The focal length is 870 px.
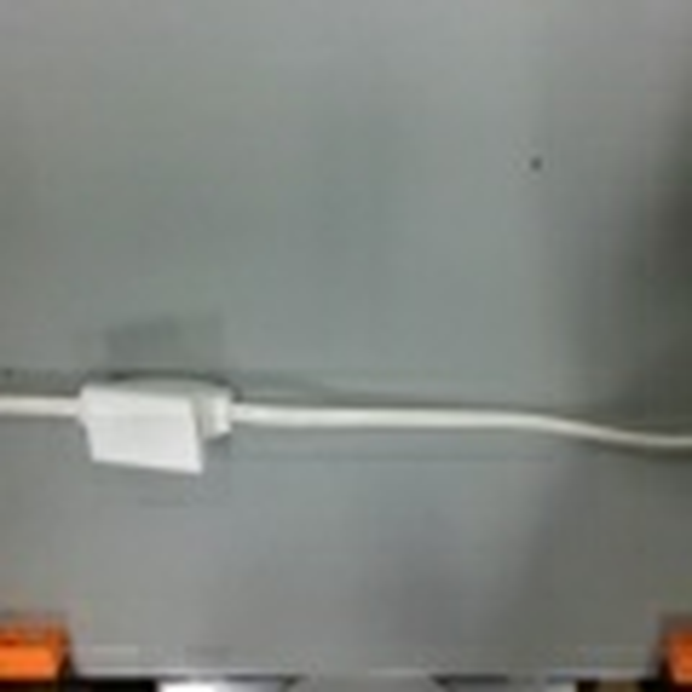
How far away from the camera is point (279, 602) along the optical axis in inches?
15.02

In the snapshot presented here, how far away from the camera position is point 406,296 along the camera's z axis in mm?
331

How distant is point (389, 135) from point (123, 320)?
121 millimetres

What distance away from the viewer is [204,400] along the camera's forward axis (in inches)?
12.75

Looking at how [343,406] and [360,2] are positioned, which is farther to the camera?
[343,406]

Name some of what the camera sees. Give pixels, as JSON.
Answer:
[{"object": "white cable", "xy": [435, 418]}]

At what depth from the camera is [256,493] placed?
36.0cm

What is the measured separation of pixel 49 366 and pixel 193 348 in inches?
2.19

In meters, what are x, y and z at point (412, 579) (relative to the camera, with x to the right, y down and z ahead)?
(0.016, 0.089, 0.377)

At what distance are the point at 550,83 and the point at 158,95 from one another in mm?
135

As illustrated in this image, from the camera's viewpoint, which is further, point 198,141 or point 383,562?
point 383,562

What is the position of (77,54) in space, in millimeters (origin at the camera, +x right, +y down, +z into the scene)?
(-99, -106, 296)

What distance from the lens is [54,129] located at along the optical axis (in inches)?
12.02

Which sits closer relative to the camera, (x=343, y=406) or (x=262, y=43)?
(x=262, y=43)

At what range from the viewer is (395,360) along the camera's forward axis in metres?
0.339

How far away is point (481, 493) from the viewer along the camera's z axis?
0.360 m

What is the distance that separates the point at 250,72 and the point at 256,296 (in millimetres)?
79

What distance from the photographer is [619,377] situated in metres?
0.342
